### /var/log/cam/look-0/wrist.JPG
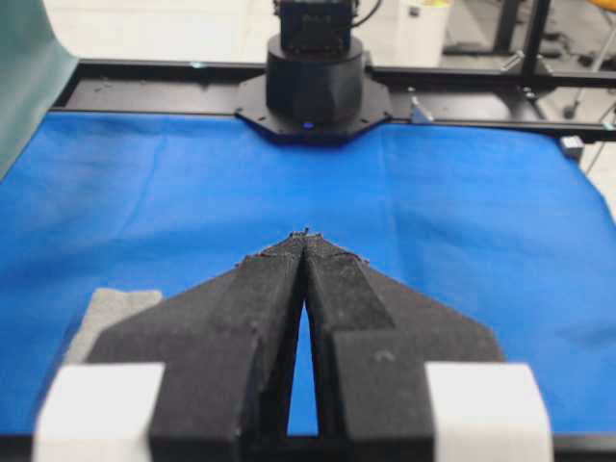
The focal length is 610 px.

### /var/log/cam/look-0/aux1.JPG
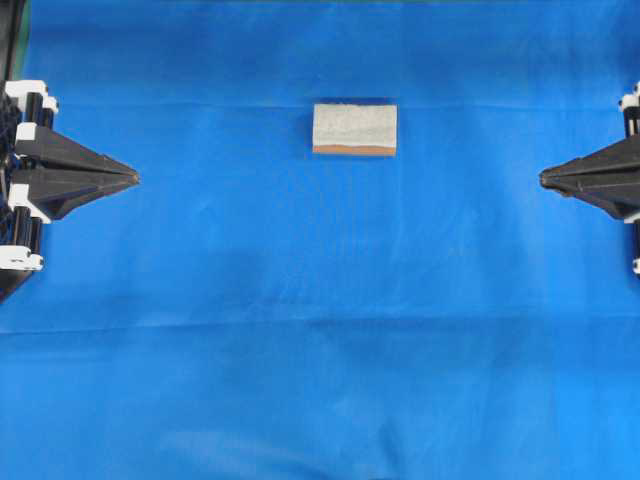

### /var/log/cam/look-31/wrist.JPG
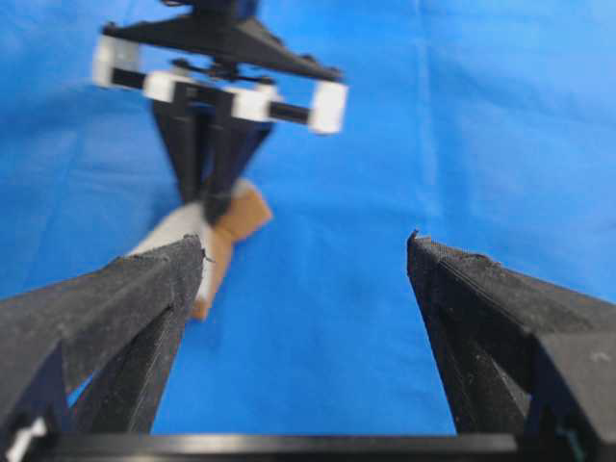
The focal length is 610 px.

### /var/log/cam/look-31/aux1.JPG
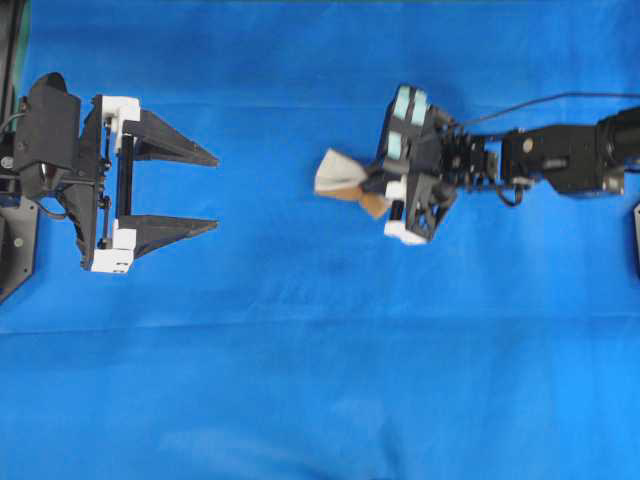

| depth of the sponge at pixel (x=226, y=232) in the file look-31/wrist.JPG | 14 in. |
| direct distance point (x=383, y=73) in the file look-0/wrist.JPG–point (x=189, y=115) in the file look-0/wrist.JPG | 12 in. |
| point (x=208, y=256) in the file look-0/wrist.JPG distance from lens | 22 in. |
